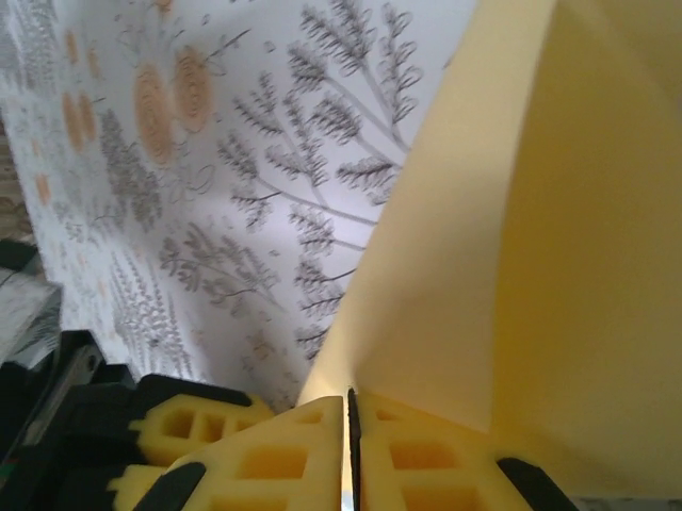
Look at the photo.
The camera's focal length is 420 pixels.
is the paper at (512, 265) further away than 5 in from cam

No.

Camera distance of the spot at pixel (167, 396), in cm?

Roughly 14.2 cm.

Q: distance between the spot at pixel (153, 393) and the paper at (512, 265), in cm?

Roughly 12.9 cm.

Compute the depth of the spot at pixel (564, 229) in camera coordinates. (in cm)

Roughly 5.5 cm.

